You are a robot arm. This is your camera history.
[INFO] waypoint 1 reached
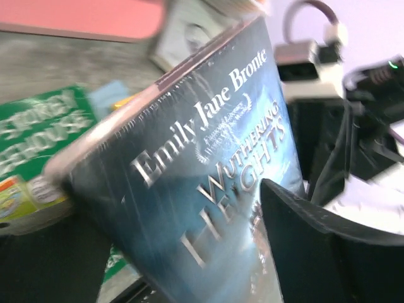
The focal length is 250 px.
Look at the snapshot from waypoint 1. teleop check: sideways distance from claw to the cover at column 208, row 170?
right: 1.0 cm

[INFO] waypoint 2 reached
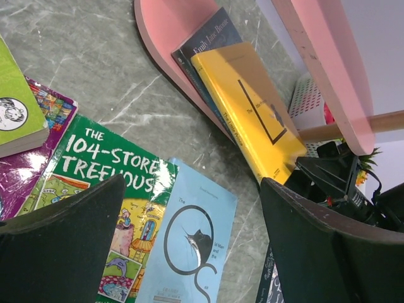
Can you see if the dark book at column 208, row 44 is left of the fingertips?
no

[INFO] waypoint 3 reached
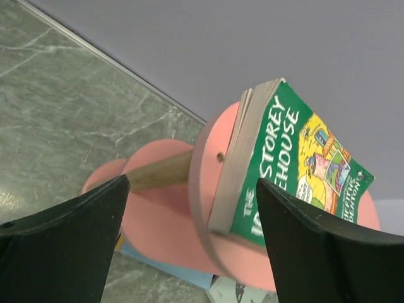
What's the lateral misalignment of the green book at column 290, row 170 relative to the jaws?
right: 8.3 cm

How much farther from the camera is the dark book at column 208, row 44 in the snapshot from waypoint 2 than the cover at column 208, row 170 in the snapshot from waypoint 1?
23.0 cm

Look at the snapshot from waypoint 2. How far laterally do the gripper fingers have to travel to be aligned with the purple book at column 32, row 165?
left: 13.5 cm

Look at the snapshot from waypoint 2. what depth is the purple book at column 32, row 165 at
roughly 20.2 cm

